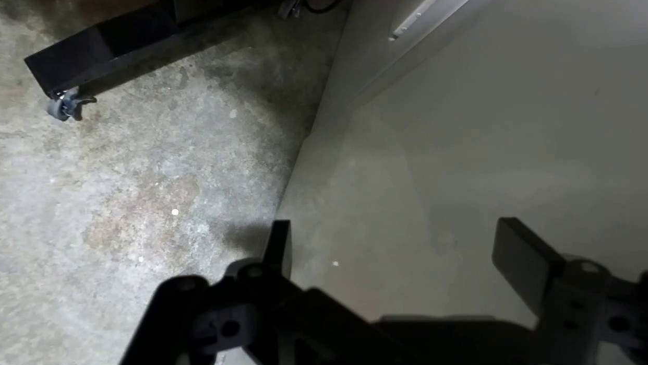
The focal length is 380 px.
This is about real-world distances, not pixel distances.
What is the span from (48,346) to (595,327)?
95.9 centimetres

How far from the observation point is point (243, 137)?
915 mm

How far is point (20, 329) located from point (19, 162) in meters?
0.333

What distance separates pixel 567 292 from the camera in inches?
3.81

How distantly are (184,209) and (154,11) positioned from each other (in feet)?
1.341

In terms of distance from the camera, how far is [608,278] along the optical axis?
0.365ft

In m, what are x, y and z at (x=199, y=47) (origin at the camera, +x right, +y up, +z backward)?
(-0.297, 0.319, -0.910)

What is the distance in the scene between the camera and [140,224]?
0.830 metres

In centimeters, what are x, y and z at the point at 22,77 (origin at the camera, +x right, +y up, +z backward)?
(-62.7, 22.0, -79.8)

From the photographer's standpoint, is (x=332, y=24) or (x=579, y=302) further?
(x=332, y=24)

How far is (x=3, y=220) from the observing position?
0.762 m

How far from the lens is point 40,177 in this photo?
0.788 m

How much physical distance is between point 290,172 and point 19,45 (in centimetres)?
62.9

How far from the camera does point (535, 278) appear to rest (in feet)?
0.431

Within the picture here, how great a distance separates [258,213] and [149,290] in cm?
28.4

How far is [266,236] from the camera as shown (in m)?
0.901

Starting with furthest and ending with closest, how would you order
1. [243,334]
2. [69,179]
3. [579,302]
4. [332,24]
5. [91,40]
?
[332,24] > [69,179] > [91,40] > [243,334] > [579,302]

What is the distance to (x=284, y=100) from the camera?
3.128ft

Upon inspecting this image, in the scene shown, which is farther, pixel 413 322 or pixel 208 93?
pixel 208 93

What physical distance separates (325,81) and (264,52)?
0.169 m

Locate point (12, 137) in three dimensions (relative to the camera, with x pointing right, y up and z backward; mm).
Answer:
(-636, 93, -781)

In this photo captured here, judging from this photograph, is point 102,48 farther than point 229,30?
No

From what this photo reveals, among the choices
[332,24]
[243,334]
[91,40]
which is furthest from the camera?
[332,24]
